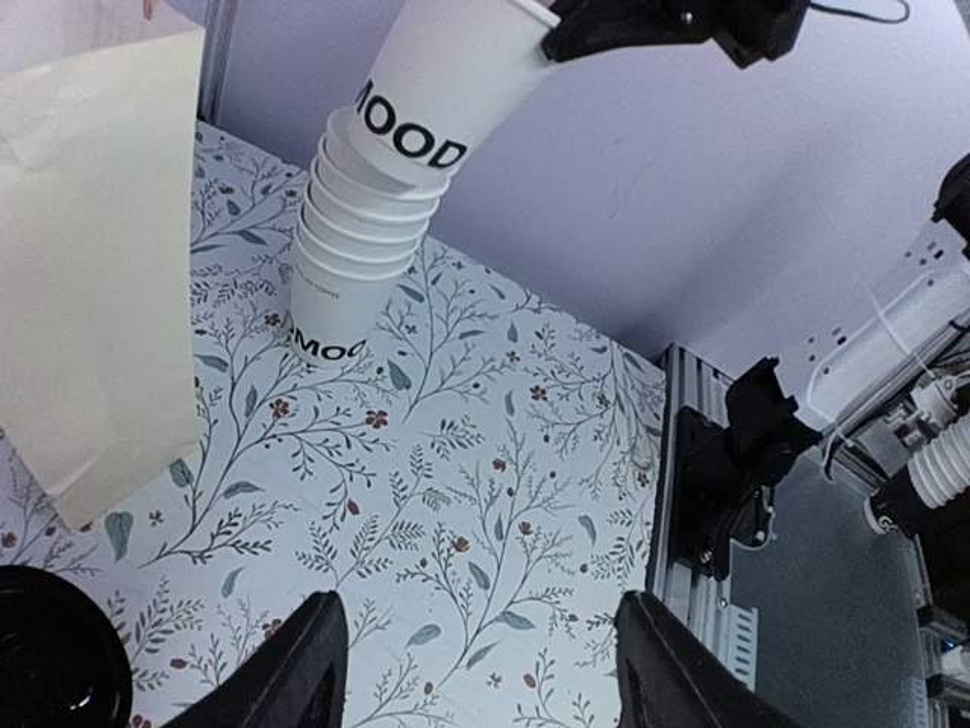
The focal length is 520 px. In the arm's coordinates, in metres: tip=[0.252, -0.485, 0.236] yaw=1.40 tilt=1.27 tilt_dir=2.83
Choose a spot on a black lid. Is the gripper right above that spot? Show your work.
Black lid: pixel (71, 645)
Going straight down, the gripper lands at: (328, 708)
Error right in the image ~ -0.127 m
Error up in the image ~ -0.011 m (measured parallel to the ground, though from here the point appears above the landing spot)
Image right, in the arm's axes = (cos(yaw), sin(yaw)) = (cos(1.40), sin(1.40)) = (0.170, 0.985)
Image up, in the arm's axes = (-sin(yaw), cos(yaw)) = (-0.985, 0.170)
Move = error right * image right + error up * image up = -0.127 * (0.170, 0.985) + (-0.011) * (-0.985, 0.170) = (-0.011, -0.127) m
New position = tip + move = (0.252, -0.485) + (-0.011, -0.127) = (0.241, -0.612) m
Length of the move = sqrt((-0.011)**2 + (-0.127)**2) = 0.127 m
Lined up (within 0.02 m)? 0.127 >= 0.02, so no
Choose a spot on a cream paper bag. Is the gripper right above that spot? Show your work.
Cream paper bag: pixel (99, 79)
Going straight down, the gripper lands at: (328, 708)
Error right in the image ~ -0.138 m
Error up in the image ~ 0.107 m
Image right, in the arm's axes = (cos(yaw), sin(yaw)) = (cos(1.40), sin(1.40)) = (0.170, 0.985)
Image up, in the arm's axes = (-sin(yaw), cos(yaw)) = (-0.985, 0.170)
Move = error right * image right + error up * image up = -0.138 * (0.170, 0.985) + 0.107 * (-0.985, 0.170) = (-0.129, -0.118) m
New position = tip + move = (0.252, -0.485) + (-0.129, -0.118) = (0.123, -0.603) m
Length of the move = sqrt((-0.129)**2 + (-0.118)**2) = 0.175 m
Lined up (within 0.02 m)? 0.175 >= 0.02, so no
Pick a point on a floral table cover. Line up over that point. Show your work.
Floral table cover: pixel (456, 481)
Going straight down, the gripper lands at: (328, 708)
Error right in the image ~ 0.074 m
Error up in the image ~ 0.178 m
Image right, in the arm's axes = (cos(yaw), sin(yaw)) = (cos(1.40), sin(1.40)) = (0.170, 0.985)
Image up, in the arm's axes = (-sin(yaw), cos(yaw)) = (-0.985, 0.170)
Move = error right * image right + error up * image up = 0.074 * (0.170, 0.985) + 0.178 * (-0.985, 0.170) = (-0.163, 0.103) m
New position = tip + move = (0.252, -0.485) + (-0.163, 0.103) = (0.089, -0.382) m
Length of the move = sqrt((-0.163)**2 + 0.103**2) = 0.193 m
Lined up already (within 0.02 m)? 0.193 >= 0.02, so no
